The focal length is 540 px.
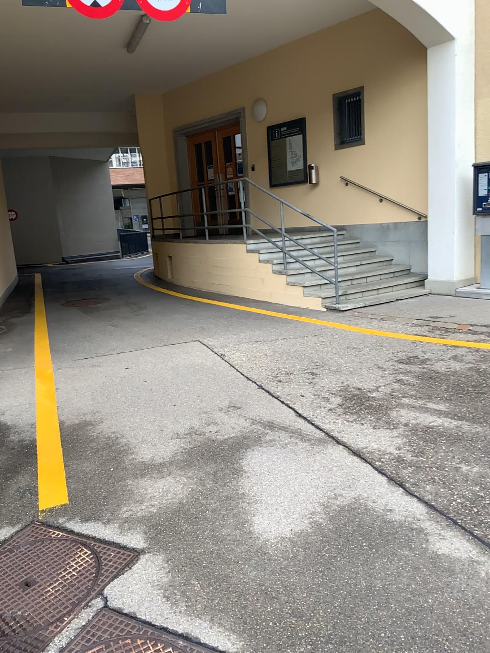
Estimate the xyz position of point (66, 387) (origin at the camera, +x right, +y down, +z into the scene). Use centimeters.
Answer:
(-154, 59, 470)

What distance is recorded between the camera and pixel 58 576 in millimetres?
2383

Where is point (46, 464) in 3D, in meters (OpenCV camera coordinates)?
(-1.03, 0.75, 2.82)

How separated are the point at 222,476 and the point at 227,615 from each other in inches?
41.3

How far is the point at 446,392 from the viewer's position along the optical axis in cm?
411

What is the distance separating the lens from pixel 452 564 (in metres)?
2.28

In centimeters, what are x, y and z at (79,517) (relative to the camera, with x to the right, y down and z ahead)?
(-85, 103, 281)

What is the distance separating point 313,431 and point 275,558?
130cm

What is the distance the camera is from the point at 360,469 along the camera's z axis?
3.10 meters

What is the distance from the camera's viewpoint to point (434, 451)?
10.6ft

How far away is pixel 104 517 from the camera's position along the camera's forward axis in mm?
2791

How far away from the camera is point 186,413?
404cm

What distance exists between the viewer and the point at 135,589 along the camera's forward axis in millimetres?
2258

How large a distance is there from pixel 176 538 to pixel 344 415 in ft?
5.40

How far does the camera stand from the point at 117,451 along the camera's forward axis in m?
3.50

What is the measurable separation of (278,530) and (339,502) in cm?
39

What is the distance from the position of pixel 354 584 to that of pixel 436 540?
0.49m
